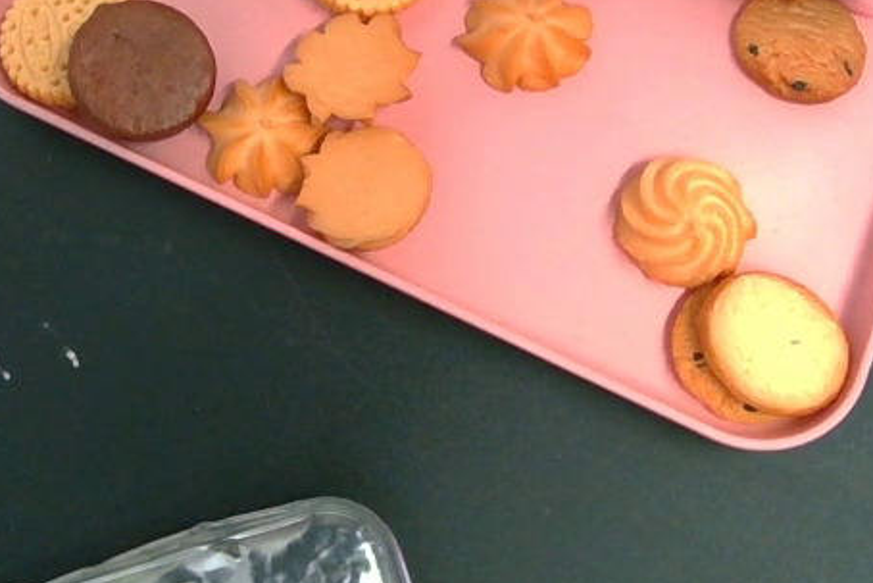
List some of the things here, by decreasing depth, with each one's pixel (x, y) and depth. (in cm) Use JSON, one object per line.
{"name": "flower-shaped cookie", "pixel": [349, 68], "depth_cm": 26.5}
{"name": "flower-shaped cookie", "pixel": [260, 135], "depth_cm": 26.1}
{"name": "chocolate cookie", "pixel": [139, 70], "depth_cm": 25.7}
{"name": "swirl cookie", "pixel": [364, 189], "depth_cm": 25.1}
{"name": "swirl cookie", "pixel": [685, 222], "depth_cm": 24.8}
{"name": "swirl cookie", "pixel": [693, 370], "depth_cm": 24.3}
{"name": "swirl cookie", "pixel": [768, 339], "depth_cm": 23.5}

